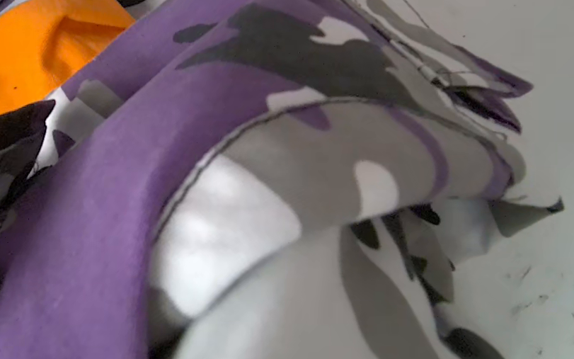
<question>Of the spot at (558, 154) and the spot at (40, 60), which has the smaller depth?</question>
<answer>The spot at (40, 60).</answer>
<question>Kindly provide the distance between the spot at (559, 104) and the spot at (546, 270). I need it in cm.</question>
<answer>About 10.8 centimeters.</answer>
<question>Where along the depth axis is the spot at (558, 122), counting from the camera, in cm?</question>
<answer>About 38.5 centimeters.</answer>
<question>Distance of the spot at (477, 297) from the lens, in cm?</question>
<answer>About 35.2 centimeters.</answer>
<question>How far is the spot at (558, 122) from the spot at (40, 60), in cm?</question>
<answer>About 36.5 centimeters.</answer>
